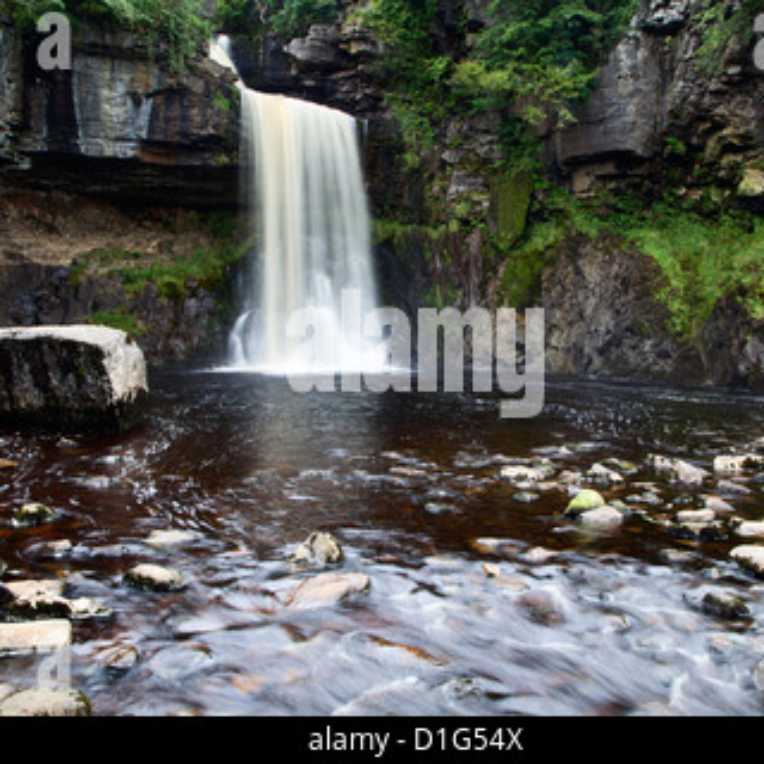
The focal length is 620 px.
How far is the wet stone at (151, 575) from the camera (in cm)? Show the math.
Edge pixels: (124, 573), (186, 583)
True size ~ 37.0 cm
Size in the image = sqrt((186 - 124)**2 + (583 - 573)**2) = 63 px
Distance = focal length * true size / size in the image = 620 * 37.0 / 63 = 364.1 cm
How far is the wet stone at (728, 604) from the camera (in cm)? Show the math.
Edge pixels: (700, 604), (749, 610)
True size ~ 27.8 cm
Size in the image = sqrt((749 - 700)**2 + (610 - 604)**2) = 49 px
Distance = focal length * true size / size in the image = 620 * 27.8 / 49 = 351.8 cm
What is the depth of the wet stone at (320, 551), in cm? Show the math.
Edge pixels: (290, 556), (344, 556)
True size ~ 36.8 cm
Size in the image = 344 - 290 = 54 px
Distance = focal length * true size / size in the image = 620 * 36.8 / 54 = 422.5 cm
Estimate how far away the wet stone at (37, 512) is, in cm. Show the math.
Edge pixels: (13, 514), (56, 514)
True size ~ 33.3 cm
Size in the image = 56 - 13 = 43 px
Distance = focal length * true size / size in the image = 620 * 33.3 / 43 = 480.1 cm
